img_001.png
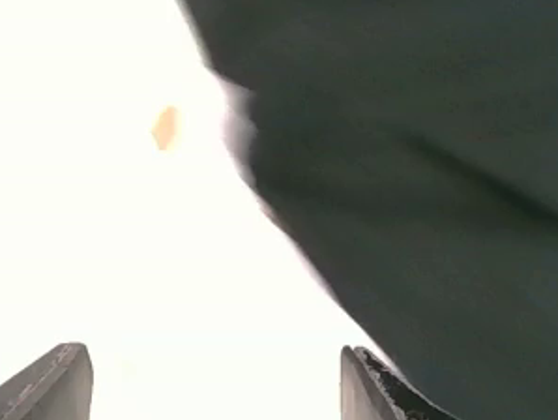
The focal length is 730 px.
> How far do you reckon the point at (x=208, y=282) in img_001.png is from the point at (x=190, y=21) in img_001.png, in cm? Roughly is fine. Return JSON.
{"answer_cm": 8}
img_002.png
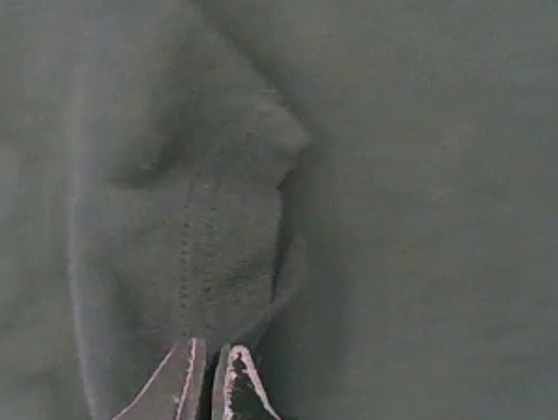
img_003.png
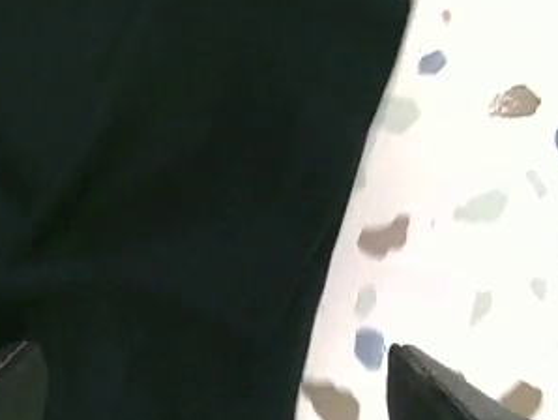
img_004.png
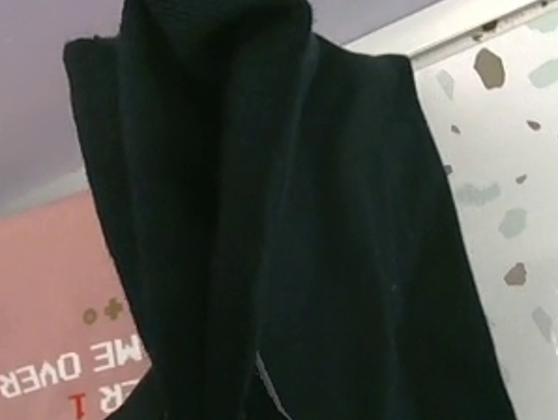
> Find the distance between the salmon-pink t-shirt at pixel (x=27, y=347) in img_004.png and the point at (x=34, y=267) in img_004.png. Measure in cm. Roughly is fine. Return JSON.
{"answer_cm": 4}
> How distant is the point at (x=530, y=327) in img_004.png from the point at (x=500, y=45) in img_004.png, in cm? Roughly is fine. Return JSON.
{"answer_cm": 13}
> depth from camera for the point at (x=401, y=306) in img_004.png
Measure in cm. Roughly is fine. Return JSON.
{"answer_cm": 32}
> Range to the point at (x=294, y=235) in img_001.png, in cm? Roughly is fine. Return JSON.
{"answer_cm": 22}
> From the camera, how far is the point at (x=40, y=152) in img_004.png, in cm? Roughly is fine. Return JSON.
{"answer_cm": 40}
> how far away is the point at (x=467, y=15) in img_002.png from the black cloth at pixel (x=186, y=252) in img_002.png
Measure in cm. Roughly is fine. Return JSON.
{"answer_cm": 10}
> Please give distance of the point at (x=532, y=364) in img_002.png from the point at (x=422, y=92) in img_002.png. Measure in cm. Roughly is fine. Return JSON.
{"answer_cm": 9}
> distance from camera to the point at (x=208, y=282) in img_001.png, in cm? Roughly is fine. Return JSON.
{"answer_cm": 22}
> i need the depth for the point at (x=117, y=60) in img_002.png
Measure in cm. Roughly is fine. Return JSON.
{"answer_cm": 21}
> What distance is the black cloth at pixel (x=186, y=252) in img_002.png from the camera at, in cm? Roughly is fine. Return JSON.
{"answer_cm": 20}
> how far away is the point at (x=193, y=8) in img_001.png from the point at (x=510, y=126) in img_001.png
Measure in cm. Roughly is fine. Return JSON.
{"answer_cm": 10}
